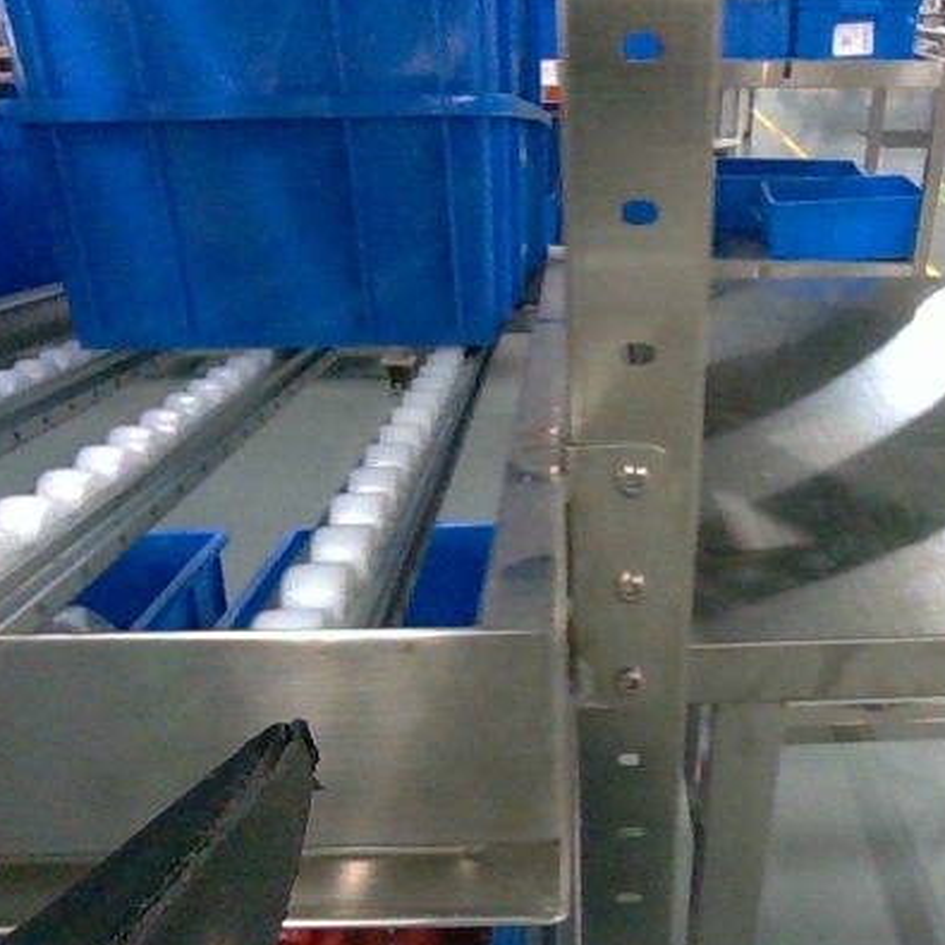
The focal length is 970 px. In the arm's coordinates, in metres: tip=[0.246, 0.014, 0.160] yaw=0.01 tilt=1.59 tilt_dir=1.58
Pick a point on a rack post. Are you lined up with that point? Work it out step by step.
Rack post: at (637, 537)
Where the gripper would land if lowered vertically: below the image
Offset right in the image ≈ -0.003 m
Offset up in the image ≈ 0.234 m
Image right, in the arm's axes = (cos(yaw), sin(yaw)) = (cos(0.01), sin(0.01)) = (1.000, 0.010)
Image up, in the arm's axes = (-sin(yaw), cos(yaw)) = (-0.010, 1.000)
Move = offset right × image right + offset up × image up = -0.003 × (1.000, 0.010) + 0.234 × (-0.010, 1.000) = (-0.005, 0.234) m
Target = tip + move = (0.246, 0.014) + (-0.005, 0.234) = (0.241, 0.248) m
Distance to move = √((-0.005)² + 0.234²) = 0.234 m
Lined up (within 0.02 m)? 0.234 ≥ 0.02, so no
